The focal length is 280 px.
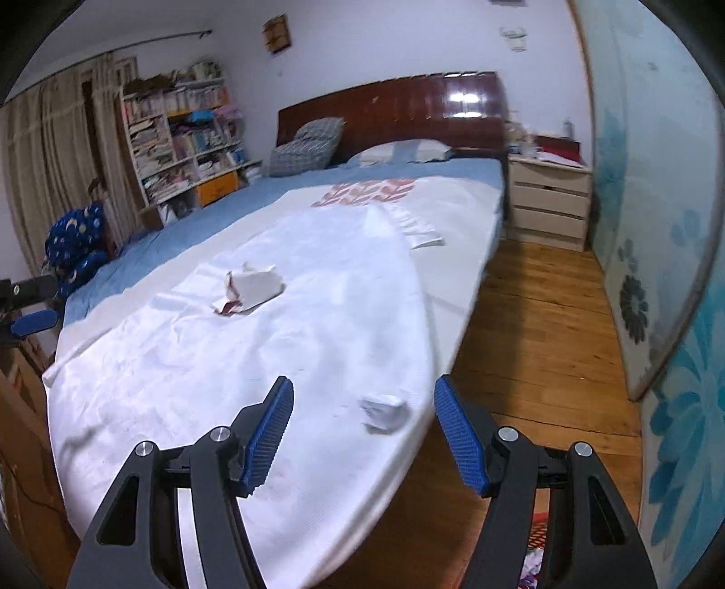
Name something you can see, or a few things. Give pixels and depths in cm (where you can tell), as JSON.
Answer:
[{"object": "white nightstand", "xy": [548, 204], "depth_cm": 123.6}, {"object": "floral sliding wardrobe door", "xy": [657, 227]}, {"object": "bookshelf", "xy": [181, 136], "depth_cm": 176.7}, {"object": "wooden floor", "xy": [535, 340], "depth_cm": 86.7}, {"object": "small crumpled white paper", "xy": [384, 412], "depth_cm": 22.6}]

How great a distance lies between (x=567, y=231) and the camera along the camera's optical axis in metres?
1.26

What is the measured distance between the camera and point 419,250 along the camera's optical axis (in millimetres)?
430

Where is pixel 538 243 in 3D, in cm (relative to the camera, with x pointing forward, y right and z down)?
(140.7, 105.8, -41.2)

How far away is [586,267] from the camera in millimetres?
1157

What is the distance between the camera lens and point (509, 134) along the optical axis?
130.7 cm

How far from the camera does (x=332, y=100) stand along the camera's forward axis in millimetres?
1720

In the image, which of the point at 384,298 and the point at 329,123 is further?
the point at 329,123

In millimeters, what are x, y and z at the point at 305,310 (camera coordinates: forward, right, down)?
(333, -69, -1)

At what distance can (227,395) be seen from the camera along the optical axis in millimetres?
231

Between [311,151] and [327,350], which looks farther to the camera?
[311,151]

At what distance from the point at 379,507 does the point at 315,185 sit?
4.361 ft

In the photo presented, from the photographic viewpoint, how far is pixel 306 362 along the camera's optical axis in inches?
10.42

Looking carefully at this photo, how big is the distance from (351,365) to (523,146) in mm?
1707

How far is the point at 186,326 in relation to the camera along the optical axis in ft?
1.22

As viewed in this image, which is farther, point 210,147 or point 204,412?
point 210,147

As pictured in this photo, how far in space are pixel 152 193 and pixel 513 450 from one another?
2548 mm

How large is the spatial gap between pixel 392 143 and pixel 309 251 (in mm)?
1440
